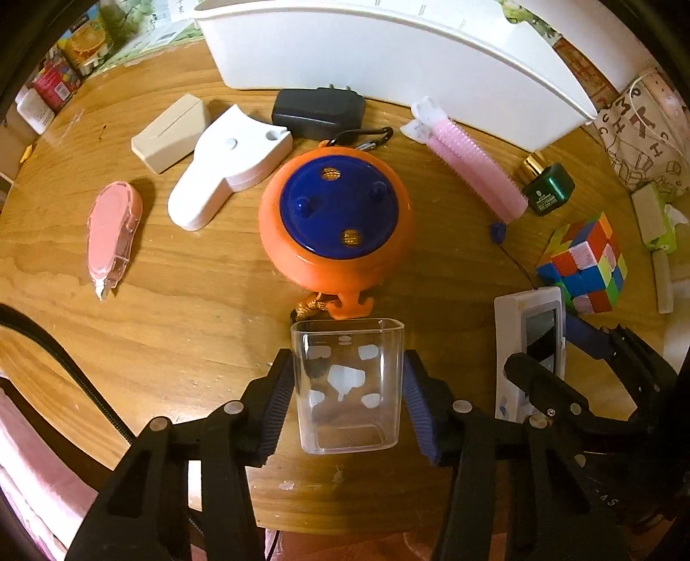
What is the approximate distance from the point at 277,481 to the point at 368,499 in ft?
0.188

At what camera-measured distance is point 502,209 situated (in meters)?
0.150

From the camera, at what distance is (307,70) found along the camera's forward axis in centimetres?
13.7

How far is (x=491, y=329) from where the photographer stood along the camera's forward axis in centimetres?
15.0

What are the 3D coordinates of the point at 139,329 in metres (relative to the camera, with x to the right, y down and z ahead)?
(-0.127, 0.025, 0.125)

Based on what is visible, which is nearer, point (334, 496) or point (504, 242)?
point (334, 496)

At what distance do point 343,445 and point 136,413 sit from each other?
13.4cm

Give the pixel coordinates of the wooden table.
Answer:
(172, 302)

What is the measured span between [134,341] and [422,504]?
214 mm

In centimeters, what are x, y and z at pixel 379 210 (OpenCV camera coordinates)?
(1.5, -3.5, 11.6)

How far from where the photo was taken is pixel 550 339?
126mm

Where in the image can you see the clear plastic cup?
(349,388)

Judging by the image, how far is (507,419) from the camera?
0.122 meters

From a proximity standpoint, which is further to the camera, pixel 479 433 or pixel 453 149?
pixel 453 149

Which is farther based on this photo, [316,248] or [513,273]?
[513,273]

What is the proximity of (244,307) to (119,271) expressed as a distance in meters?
0.093

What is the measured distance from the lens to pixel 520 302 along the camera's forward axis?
0.391 feet

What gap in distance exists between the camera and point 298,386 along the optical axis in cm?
11.1

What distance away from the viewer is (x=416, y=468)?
0.433 feet
